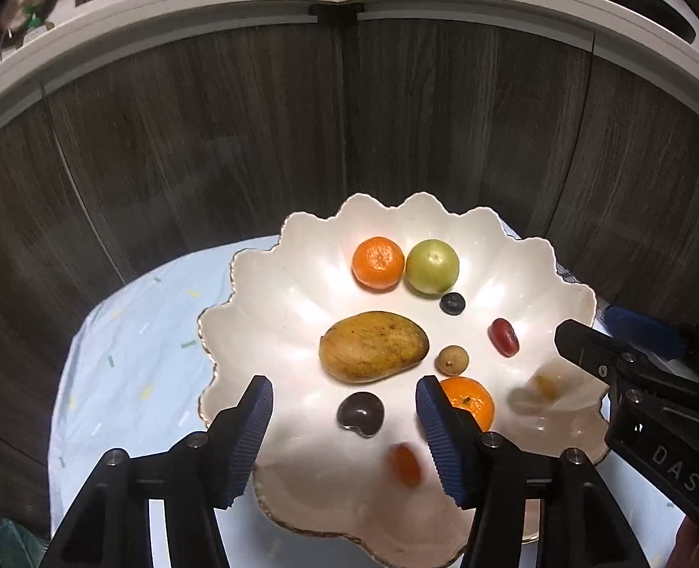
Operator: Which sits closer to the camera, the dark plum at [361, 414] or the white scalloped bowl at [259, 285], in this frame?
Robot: dark plum
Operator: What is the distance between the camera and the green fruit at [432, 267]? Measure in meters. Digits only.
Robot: 0.243
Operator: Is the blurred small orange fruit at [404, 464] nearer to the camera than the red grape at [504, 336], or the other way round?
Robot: blurred small orange fruit
